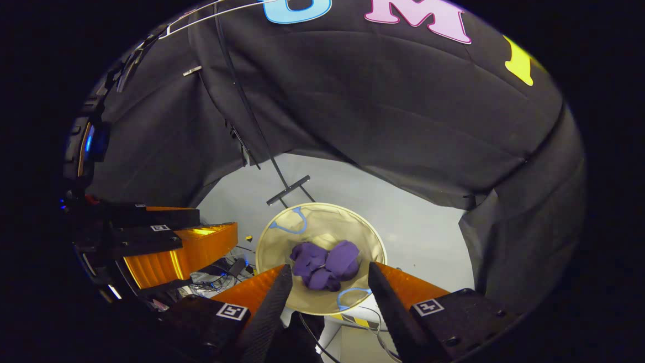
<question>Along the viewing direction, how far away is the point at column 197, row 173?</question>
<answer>about 1027 mm</answer>
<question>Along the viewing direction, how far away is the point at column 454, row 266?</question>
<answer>about 623 mm</answer>
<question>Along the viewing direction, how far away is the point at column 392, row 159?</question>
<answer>about 779 mm</answer>
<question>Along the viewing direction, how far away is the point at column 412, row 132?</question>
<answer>about 601 mm</answer>
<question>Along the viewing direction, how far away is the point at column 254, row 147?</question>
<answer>about 1111 mm</answer>
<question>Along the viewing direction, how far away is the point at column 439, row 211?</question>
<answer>about 798 mm</answer>
